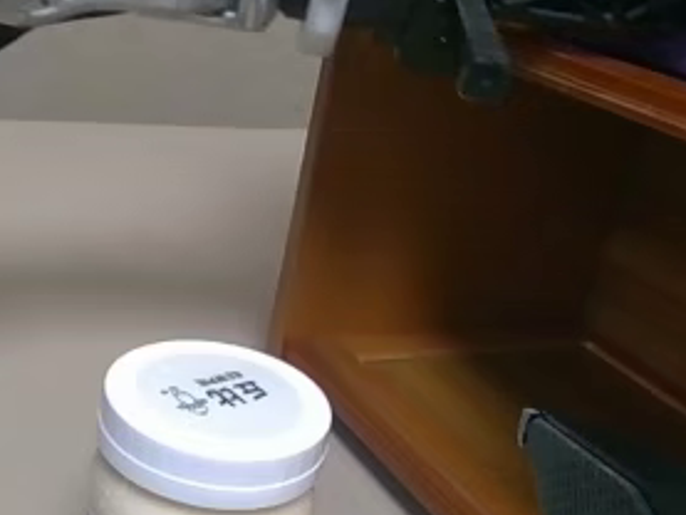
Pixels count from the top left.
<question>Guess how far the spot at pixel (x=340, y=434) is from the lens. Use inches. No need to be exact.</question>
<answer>The camera is 14 inches from the spot at pixel (x=340, y=434).</answer>
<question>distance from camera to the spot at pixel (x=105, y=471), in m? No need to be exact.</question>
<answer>I'd say 0.20 metres.</answer>
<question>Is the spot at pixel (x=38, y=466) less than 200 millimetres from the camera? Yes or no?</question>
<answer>no</answer>
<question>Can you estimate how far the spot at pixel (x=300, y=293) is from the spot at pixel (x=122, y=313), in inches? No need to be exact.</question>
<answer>Approximately 4 inches.</answer>
